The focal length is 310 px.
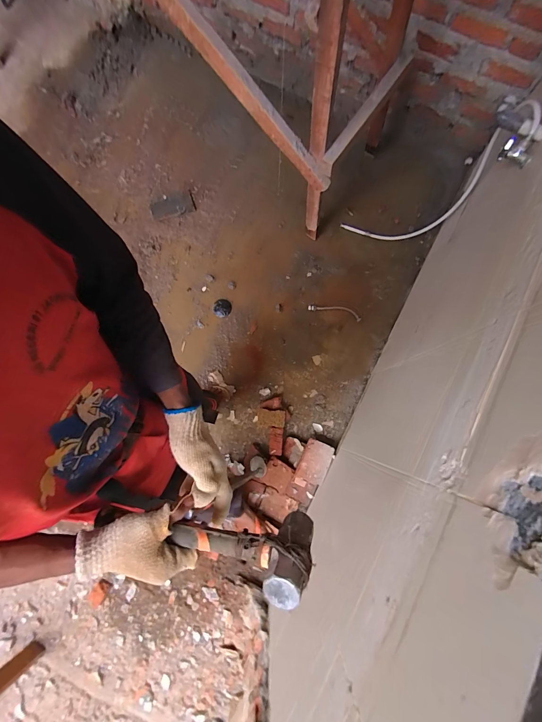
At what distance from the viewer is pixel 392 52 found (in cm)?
118.7

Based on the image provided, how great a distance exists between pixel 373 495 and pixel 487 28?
1569 mm

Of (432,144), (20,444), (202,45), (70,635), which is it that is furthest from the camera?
(432,144)

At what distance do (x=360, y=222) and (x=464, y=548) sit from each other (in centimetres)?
136.6

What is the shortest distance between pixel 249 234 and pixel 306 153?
0.448 metres

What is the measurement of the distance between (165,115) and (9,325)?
1.710 metres

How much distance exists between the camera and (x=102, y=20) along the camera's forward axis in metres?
1.441

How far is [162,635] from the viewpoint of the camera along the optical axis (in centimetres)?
112.5

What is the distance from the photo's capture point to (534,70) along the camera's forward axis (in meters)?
1.077

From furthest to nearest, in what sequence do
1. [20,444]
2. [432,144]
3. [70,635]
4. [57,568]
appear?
[432,144] → [70,635] → [57,568] → [20,444]

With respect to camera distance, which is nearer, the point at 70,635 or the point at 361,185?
the point at 70,635

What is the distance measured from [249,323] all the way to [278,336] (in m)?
0.140

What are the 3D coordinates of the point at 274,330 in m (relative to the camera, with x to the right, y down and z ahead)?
(0.013, -0.136, 1.369)

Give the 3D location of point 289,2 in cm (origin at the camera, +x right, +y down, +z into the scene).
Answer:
(6.9, -132.8, 115.1)

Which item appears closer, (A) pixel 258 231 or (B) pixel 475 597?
(B) pixel 475 597

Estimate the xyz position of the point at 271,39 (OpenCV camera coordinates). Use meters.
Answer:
(0.001, -1.345, 1.302)

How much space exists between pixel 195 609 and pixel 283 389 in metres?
0.874

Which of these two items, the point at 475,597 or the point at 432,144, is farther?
the point at 432,144

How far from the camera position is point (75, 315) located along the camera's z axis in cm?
25.6

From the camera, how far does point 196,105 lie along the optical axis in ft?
4.696

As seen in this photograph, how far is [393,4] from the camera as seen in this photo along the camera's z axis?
1.065m

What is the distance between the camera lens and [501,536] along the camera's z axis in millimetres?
368

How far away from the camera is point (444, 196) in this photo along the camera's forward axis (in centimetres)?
149.0
